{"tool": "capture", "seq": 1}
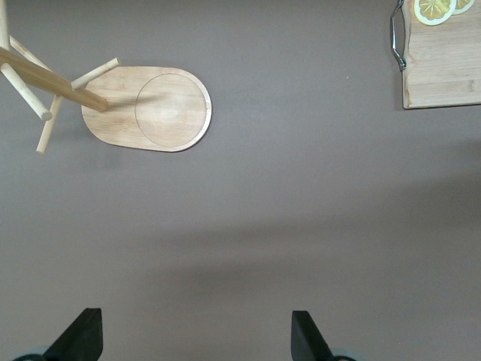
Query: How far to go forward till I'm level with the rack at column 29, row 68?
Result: Approximately 17.9 cm.
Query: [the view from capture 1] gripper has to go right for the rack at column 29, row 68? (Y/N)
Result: N
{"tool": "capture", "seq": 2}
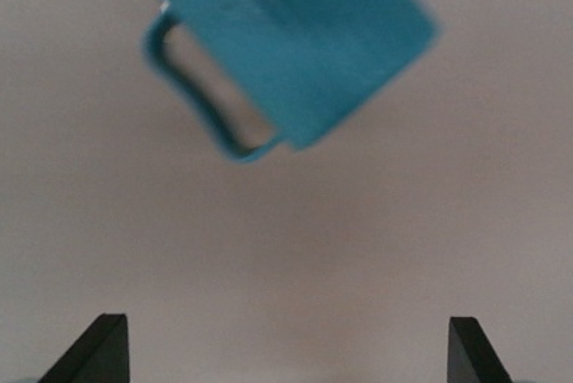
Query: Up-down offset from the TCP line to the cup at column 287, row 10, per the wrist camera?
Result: Go 9.8 cm up.
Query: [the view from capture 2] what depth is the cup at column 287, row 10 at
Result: 19.2 cm, roughly.
